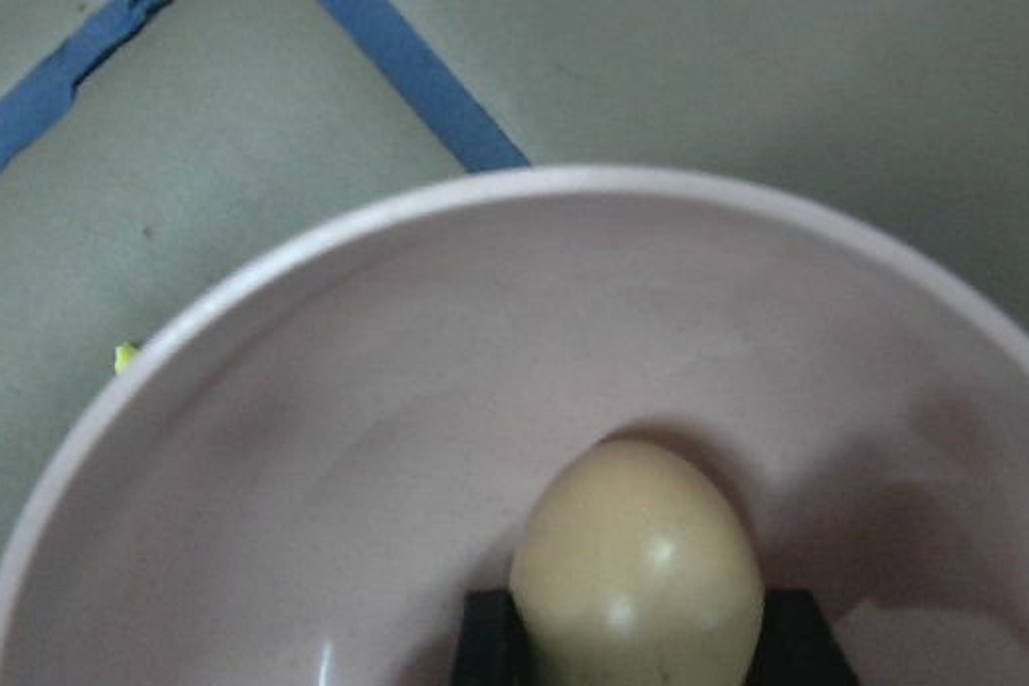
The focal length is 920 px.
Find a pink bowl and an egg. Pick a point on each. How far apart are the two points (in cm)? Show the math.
Pink bowl: pixel (252, 540), depth ≈ 15.5 cm
Egg: pixel (635, 583), depth ≈ 13.9 cm
Offset in the image plane ≈ 6.3 cm
Depth offset = 15.5 − 13.9 = 1.6 cm
Straight-line distance = √(offset in the image plane² + depth offset²) = √(6.3² + 1.6²) = 6.5 cm
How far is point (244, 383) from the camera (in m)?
0.128
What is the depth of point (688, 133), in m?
0.175
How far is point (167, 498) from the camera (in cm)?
13.1
